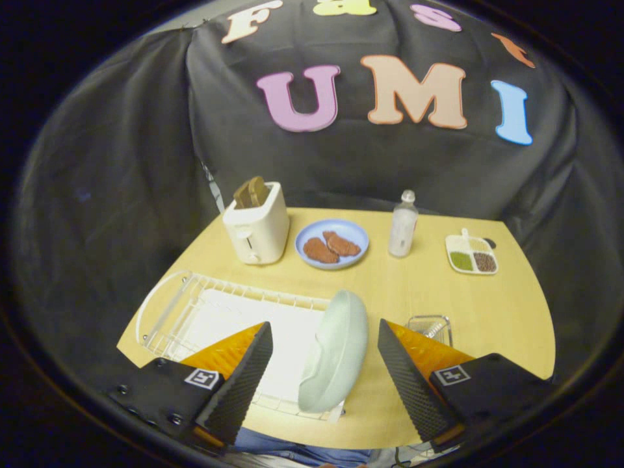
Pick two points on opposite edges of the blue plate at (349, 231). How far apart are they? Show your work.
Actual size ~ 20.2 cm
Edges: (295, 244), (368, 244)
Size in pixels = 368 - 295 = 73 px
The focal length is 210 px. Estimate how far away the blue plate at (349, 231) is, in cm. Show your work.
Distance from the camera = focal length * actual size / size in pixels = 210 * 20.2 / 73 = 58.1 cm
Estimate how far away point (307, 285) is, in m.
0.48
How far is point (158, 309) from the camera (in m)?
0.40
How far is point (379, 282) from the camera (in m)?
0.48
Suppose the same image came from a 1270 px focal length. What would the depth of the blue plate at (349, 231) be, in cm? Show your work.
Distance from the camera = focal length * actual size / size in pixels = 1270 * 20.2 / 73 = 351.4 cm
